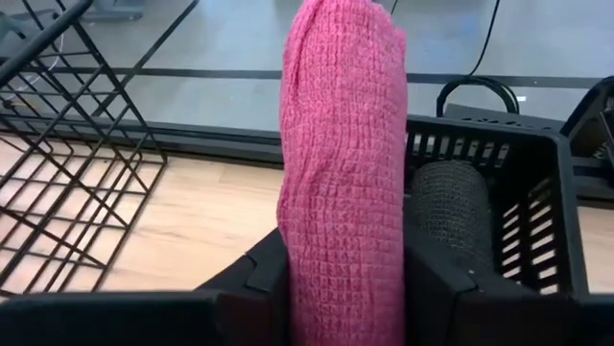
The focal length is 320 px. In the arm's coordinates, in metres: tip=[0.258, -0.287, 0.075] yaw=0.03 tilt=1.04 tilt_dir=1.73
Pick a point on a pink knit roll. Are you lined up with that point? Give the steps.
Pink knit roll: pixel (342, 125)
Going straight down, the gripper lands at: (338, 230)
Error right in the image ≈ 0.008 m
Error up in the image ≈ 0.003 m
Image right, in the arm's axes = (cos(yaw), sin(yaw)) = (cos(0.03), sin(0.03)) = (1.000, 0.030)
Image up, in the arm's axes = (-sin(yaw), cos(yaw)) = (-0.030, 1.000)
Move = error right · image right + error up · image up = 0.008 · (1.000, 0.030) + 0.003 · (-0.030, 1.000) = (0.008, 0.003) m
Target = tip + move = (0.258, -0.287) + (0.008, 0.003) = (0.266, -0.284) m
Length of the move = √(0.008² + 0.003²) = 0.009 m
Lined up (within 0.02 m)? 0.009 < 0.02, so yes
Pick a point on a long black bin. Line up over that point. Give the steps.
Long black bin: pixel (537, 192)
Going straight down, the gripper lands at: (338, 230)
Error right in the image ≈ 0.089 m
Error up in the image ≈ 0.030 m
Image right, in the arm's axes = (cos(yaw), sin(yaw)) = (cos(0.03), sin(0.03)) = (1.000, 0.030)
Image up, in the arm's axes = (-sin(yaw), cos(yaw)) = (-0.030, 1.000)
Move = error right · image right + error up · image up = 0.089 · (1.000, 0.030) + 0.030 · (-0.030, 1.000) = (0.088, 0.033) m
Target = tip + move = (0.258, -0.287) + (0.088, 0.033) = (0.346, -0.254) m
Length of the move = √(0.088² + 0.033²) = 0.094 m
Lined up already (within 0.02 m)? 0.094 ≥ 0.02, so no
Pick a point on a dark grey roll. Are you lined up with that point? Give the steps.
Dark grey roll: pixel (449, 221)
Going straight down, the gripper lands at: (338, 230)
Error right in the image ≈ 0.046 m
Error up in the image ≈ 0.018 m
Image right, in the arm's axes = (cos(yaw), sin(yaw)) = (cos(0.03), sin(0.03)) = (1.000, 0.030)
Image up, in the arm's axes = (-sin(yaw), cos(yaw)) = (-0.030, 1.000)
Move = error right · image right + error up · image up = 0.046 · (1.000, 0.030) + 0.018 · (-0.030, 1.000) = (0.045, 0.019) m
Target = tip + move = (0.258, -0.287) + (0.045, 0.019) = (0.303, -0.268) m
Length of the move = √(0.045² + 0.019²) = 0.049 m
Lined up (within 0.02 m)? 0.049 ≥ 0.02, so no
